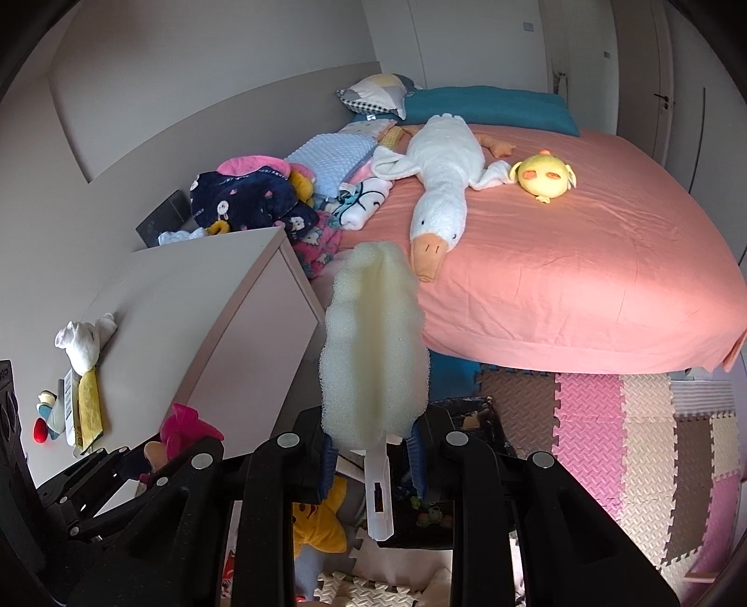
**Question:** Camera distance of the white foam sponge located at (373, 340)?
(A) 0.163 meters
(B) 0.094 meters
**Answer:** B

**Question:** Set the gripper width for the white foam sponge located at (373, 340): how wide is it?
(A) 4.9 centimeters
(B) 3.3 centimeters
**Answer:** B

